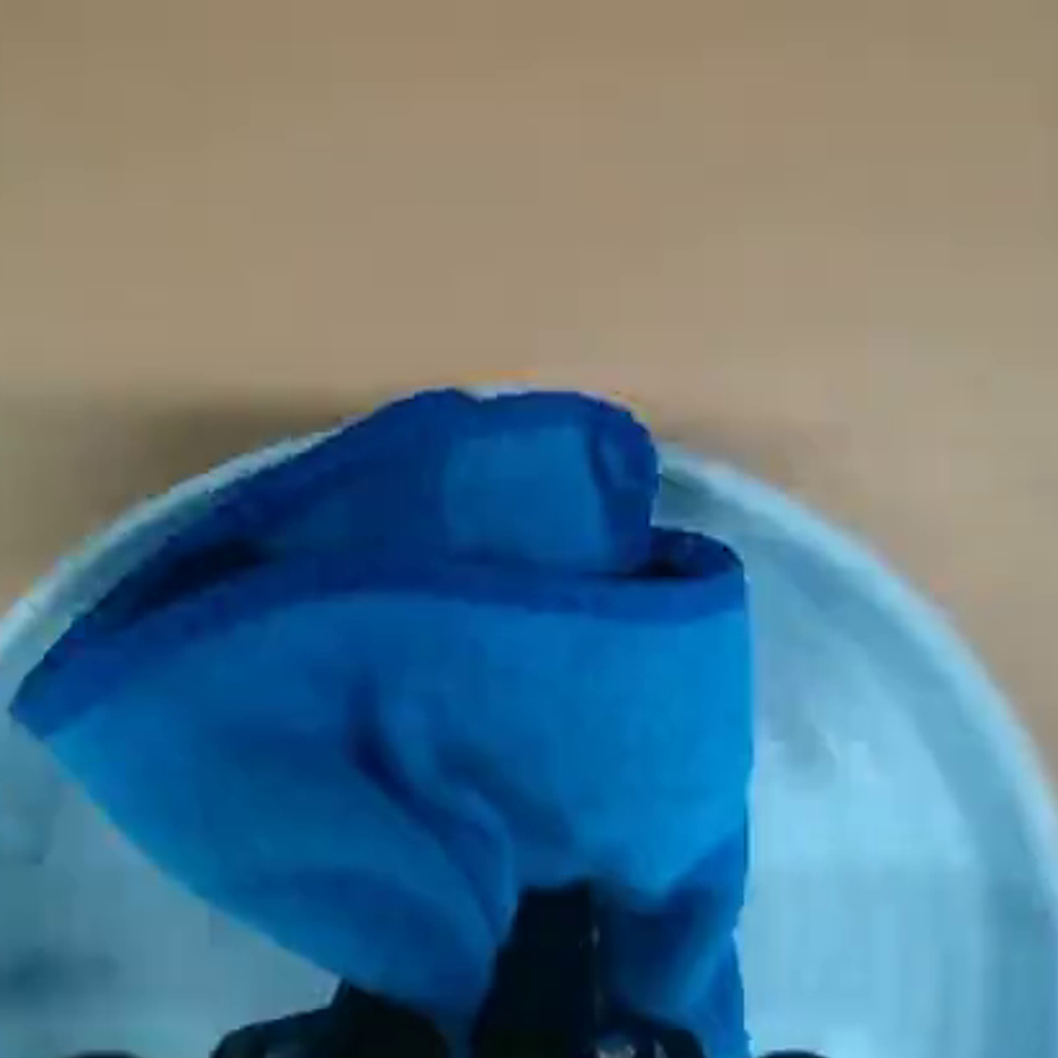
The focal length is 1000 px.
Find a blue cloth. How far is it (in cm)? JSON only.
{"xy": [420, 680], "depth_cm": 13.8}
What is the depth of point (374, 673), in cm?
13.7
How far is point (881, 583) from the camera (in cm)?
14.9
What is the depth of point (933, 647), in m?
0.152
